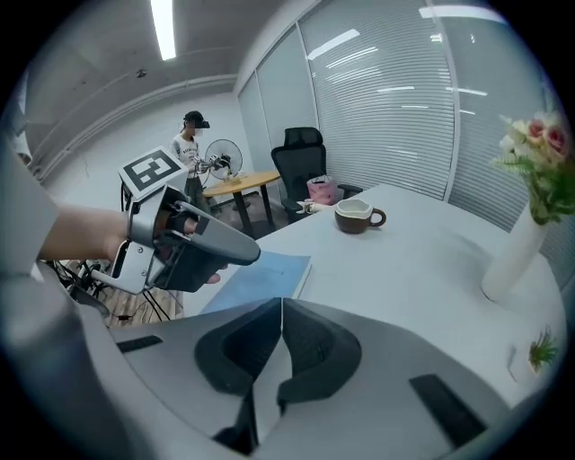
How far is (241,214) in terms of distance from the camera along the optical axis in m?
1.527

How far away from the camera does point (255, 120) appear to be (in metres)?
1.902

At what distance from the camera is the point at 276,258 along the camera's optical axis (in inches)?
11.78

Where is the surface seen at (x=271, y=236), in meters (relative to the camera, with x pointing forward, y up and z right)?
(0.385, -0.014, -0.039)

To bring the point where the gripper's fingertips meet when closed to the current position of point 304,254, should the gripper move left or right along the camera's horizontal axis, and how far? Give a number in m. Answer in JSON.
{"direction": "right", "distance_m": 0.050}

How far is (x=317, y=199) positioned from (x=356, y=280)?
97.8cm

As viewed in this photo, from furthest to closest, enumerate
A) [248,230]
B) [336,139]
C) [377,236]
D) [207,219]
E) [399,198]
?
[248,230] → [336,139] → [399,198] → [377,236] → [207,219]

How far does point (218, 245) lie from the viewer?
13.3 centimetres

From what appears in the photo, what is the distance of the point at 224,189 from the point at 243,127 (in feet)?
6.960

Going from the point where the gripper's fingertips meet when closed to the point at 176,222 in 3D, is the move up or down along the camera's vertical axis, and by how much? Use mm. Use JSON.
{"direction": "up", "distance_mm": 63}

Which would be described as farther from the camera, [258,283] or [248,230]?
[248,230]

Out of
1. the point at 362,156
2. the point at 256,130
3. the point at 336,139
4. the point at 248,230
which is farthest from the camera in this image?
the point at 256,130

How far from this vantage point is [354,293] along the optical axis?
0.664 feet

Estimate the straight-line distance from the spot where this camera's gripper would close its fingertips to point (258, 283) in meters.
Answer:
0.154

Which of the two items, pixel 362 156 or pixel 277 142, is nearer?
pixel 362 156

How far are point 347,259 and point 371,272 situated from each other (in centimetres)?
5.7

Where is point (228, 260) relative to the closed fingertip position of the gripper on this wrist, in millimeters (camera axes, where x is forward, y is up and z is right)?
(41, 19, -58)

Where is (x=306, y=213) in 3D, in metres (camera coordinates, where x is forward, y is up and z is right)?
(1.138, 0.158, 0.183)

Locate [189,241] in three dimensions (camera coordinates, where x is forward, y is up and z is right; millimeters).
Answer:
(118, -9, -96)

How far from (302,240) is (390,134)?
946 mm

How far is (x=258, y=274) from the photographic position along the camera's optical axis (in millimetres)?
266

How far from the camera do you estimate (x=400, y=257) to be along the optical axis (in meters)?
0.238

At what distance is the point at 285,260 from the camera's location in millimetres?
291

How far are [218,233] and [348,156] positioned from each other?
3.945 feet

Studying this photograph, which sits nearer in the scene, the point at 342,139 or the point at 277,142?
the point at 342,139

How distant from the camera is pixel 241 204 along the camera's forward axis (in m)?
1.467

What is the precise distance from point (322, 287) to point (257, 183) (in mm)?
1102
